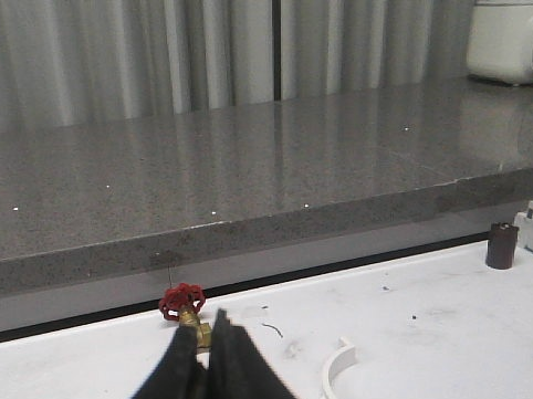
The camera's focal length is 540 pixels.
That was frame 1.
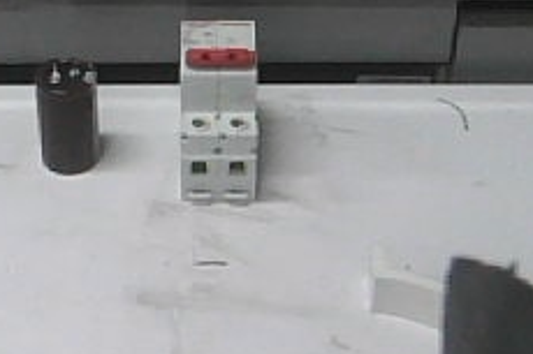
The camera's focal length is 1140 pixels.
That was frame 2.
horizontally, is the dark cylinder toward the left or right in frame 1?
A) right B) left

A

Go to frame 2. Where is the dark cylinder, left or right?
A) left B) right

A

